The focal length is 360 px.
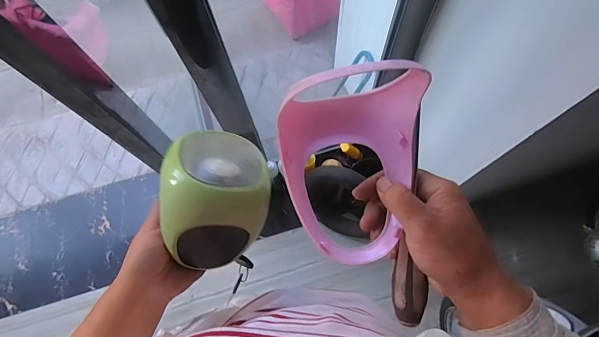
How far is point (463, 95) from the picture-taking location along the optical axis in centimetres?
74.6

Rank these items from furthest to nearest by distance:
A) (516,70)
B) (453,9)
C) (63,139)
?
(63,139) → (453,9) → (516,70)

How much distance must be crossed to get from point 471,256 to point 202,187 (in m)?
0.232

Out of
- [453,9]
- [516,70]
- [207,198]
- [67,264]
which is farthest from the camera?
[67,264]

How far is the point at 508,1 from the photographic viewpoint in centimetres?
56.8

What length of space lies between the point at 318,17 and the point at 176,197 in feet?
5.222

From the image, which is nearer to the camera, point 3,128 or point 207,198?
point 207,198

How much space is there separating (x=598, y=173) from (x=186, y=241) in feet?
4.665

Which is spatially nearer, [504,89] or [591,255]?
[504,89]

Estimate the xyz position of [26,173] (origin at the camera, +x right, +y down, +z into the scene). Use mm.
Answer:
(-1237, 23, 1628)

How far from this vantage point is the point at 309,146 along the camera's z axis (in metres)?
0.310

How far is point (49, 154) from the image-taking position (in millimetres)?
1674

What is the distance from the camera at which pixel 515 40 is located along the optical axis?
1.893ft

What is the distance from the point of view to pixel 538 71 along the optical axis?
547 millimetres

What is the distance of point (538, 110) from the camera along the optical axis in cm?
56.4

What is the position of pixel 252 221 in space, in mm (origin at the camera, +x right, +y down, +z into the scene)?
(-49, 55, 372)

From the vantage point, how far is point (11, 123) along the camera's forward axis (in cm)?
179.1

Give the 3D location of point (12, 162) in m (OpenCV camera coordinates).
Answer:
(-1.327, -0.029, 1.663)

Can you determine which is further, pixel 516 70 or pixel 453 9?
pixel 453 9

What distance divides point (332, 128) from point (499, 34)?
466 mm

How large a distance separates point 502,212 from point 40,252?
1936mm

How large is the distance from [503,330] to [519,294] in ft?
0.094

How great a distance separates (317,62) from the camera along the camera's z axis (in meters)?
1.799
